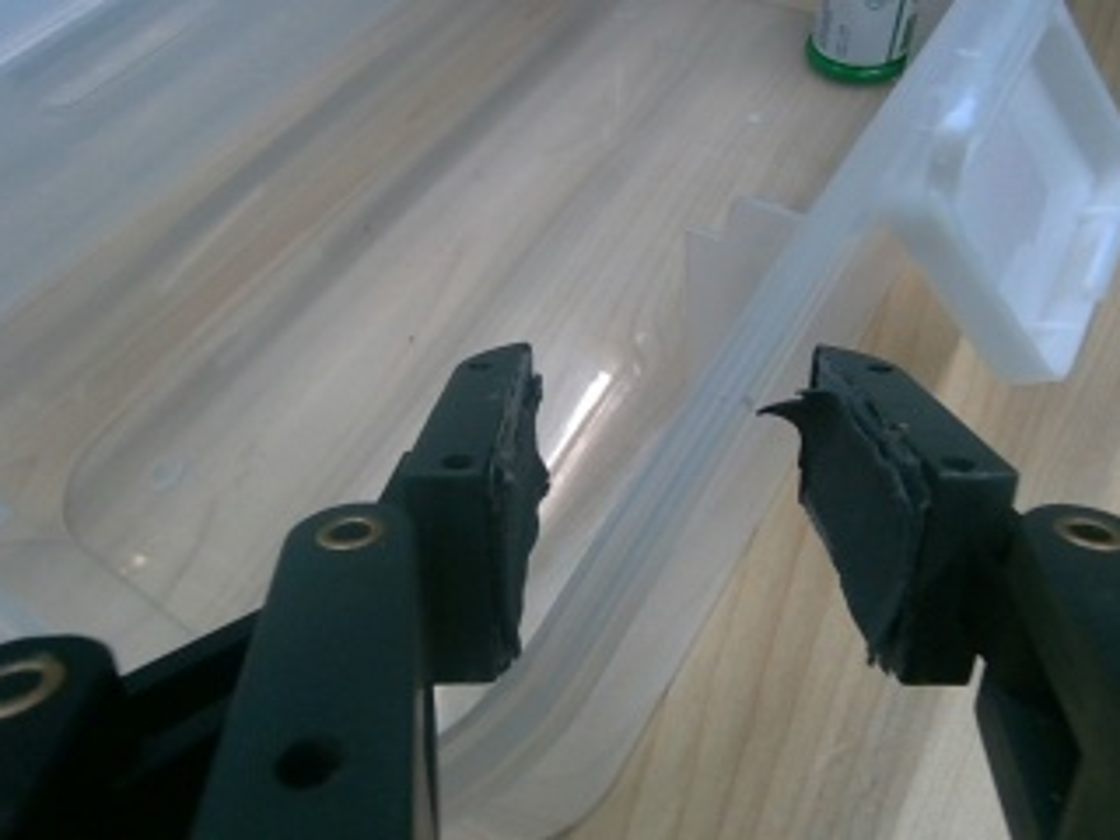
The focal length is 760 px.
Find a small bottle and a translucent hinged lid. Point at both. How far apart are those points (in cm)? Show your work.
Small bottle: at (859, 57), depth ≈ 26.8 cm
Translucent hinged lid: at (236, 204), depth ≈ 27.0 cm
Offset across the image ≈ 22.8 cm
Depth offset = 27.0 - 26.8 = 0.2 cm
Straight-line distance = √(offset across the image² + depth offset²) = √(22.8² + 0.2²) = 22.8 cm
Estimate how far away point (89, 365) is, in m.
0.235
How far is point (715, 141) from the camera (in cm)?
26.5
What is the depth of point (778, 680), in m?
0.167
